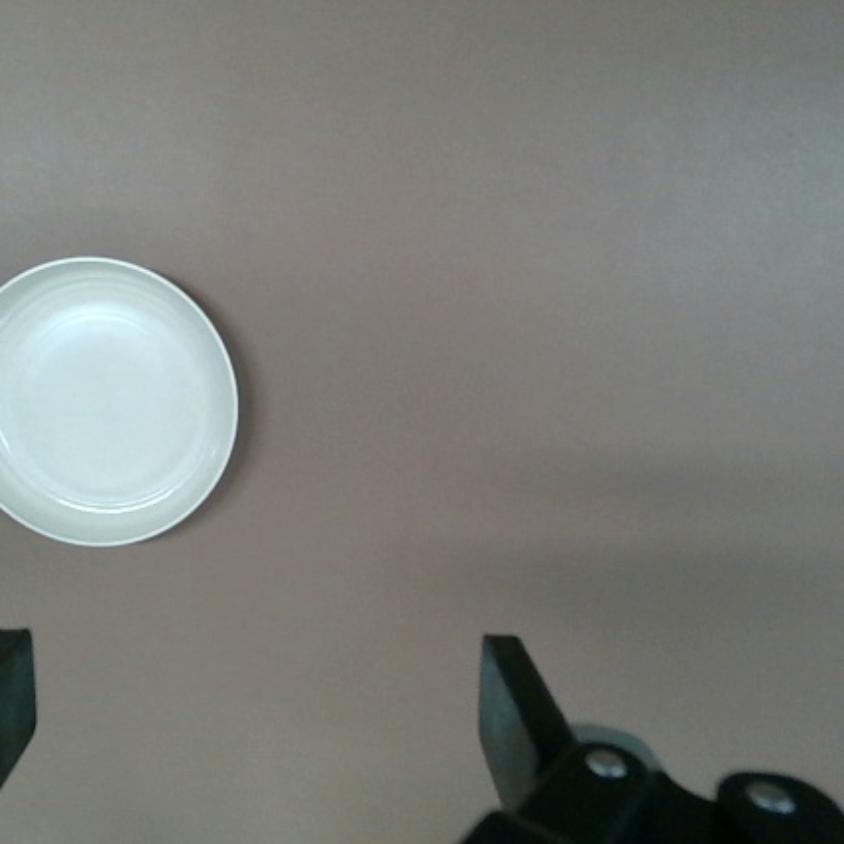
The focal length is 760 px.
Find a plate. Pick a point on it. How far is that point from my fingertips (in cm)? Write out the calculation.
Where the fingertips would meet: at (263, 652), depth ≈ 16.4 cm
Plate: at (93, 376), depth ≈ 53.3 cm
Forward = object depth - fingertip depth = 53.3 - 16.4 = 36.9 cm
Right of the fingertips ≈ -14.3 cm
Down from the fingertips ≈ -5.8 cm
Straight-line distance = √(forward² + right² + down²) = √(36.9² + (-14.3)² + (-5.8)²) = 40.0 cm
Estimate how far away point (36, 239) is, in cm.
52.7
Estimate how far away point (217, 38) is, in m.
0.506
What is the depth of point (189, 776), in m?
0.570
